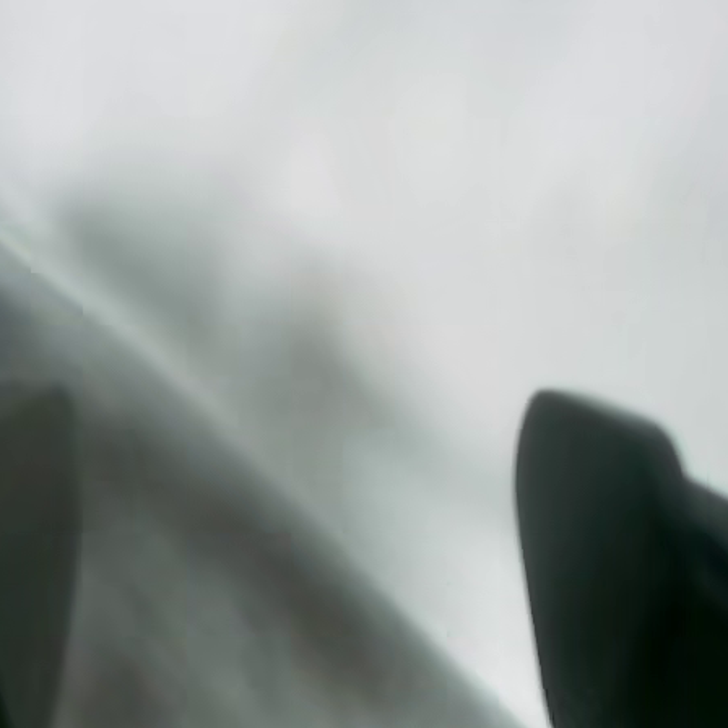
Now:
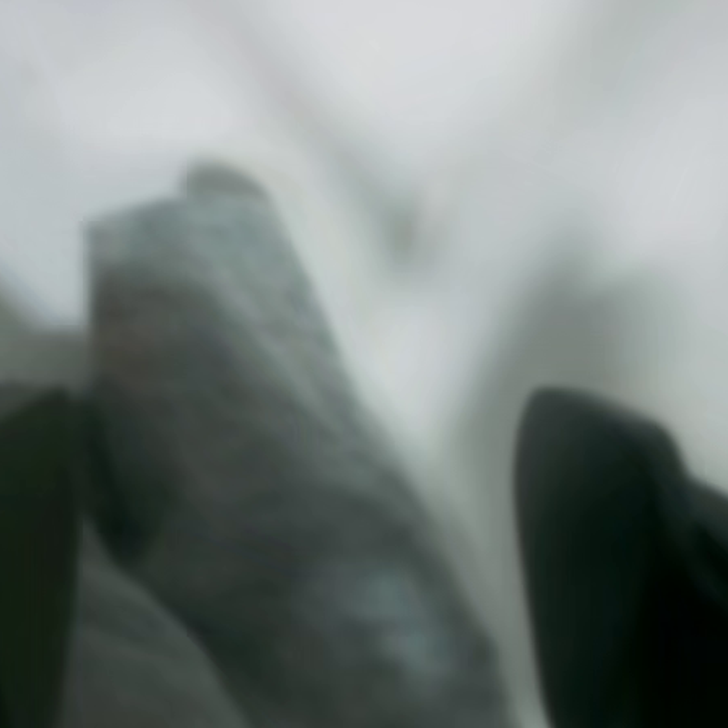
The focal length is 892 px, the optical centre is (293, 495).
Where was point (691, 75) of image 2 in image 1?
out of view
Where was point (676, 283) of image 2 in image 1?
out of view
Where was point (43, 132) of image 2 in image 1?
out of view
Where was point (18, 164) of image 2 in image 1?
out of view
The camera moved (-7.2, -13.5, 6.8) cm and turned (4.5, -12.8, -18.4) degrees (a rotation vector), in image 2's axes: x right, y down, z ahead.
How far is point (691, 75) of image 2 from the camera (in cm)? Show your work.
Match in image 1: out of view, so can't triangulate
Depth ≈ 13.1 cm
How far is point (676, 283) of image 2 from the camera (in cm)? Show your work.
Match in image 1: out of view, so can't triangulate
Depth ≈ 13.2 cm
